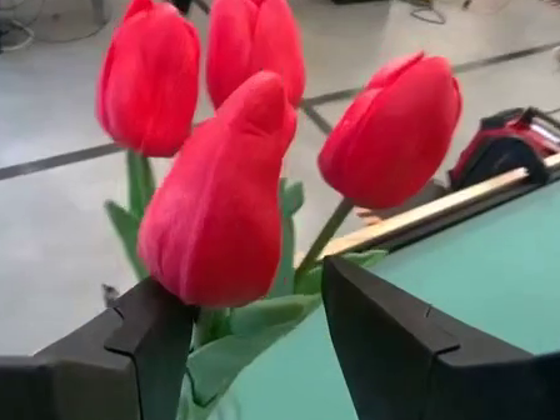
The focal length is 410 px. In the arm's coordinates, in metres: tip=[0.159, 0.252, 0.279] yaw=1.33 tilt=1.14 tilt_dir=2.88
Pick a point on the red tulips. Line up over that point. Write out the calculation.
Red tulips: pixel (218, 203)
Spot straight below the gripper: (263, 276)
Offset right in the image ≈ -0.013 m
Offset up in the image ≈ -0.009 m (measured in the arm's xy plane; from this camera angle, the point appears above the landing spot)
Image right, in the arm's axes = (cos(yaw), sin(yaw)) = (cos(1.33), sin(1.33)) = (0.238, 0.971)
Image up, in the arm's axes = (-sin(yaw), cos(yaw)) = (-0.971, 0.238)
Move = offset right * image right + offset up * image up = -0.013 * (0.238, 0.971) + (-0.009) * (-0.971, 0.238) = (0.006, -0.015) m
New position = tip + move = (0.159, 0.252) + (0.006, -0.015) = (0.165, 0.237) m
Distance to move = sqrt(0.006^2 + (-0.015)^2) = 0.016 m
Lined up before moving (within 0.02 m)? 0.016 < 0.02, so yes
